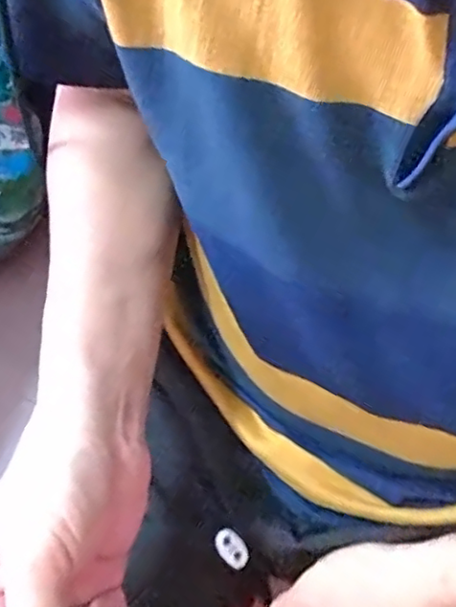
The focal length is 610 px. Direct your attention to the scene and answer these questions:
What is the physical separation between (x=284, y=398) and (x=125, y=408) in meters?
0.11

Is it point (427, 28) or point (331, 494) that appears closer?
point (427, 28)

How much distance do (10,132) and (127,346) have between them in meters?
0.50

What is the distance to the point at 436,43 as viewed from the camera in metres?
0.19

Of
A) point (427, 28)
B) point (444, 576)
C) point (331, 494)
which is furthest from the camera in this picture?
point (331, 494)

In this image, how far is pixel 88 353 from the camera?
28.6 cm

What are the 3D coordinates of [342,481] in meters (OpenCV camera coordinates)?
(0.065, 0.104, 0.380)

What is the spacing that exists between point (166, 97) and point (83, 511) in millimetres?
176

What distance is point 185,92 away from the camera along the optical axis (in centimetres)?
25.1

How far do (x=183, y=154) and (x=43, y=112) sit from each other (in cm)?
51.3

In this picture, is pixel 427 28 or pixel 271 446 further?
pixel 271 446

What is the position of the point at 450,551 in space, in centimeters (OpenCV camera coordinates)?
(11.1, 12.5, 33.8)

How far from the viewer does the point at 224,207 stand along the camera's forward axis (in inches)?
11.57

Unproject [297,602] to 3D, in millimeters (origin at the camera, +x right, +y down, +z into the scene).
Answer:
(36, 163, 353)

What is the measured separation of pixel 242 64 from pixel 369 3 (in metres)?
0.05

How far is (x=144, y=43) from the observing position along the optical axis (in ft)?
0.80

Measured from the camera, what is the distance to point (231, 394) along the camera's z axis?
39.3 centimetres

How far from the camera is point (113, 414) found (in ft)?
0.91

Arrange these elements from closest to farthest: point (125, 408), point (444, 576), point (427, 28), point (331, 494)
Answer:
point (427, 28) < point (125, 408) < point (444, 576) < point (331, 494)

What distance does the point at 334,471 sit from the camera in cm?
38.1

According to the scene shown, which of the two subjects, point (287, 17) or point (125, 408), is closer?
point (287, 17)

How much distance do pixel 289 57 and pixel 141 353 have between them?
0.16 m

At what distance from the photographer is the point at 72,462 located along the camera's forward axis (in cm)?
24.9
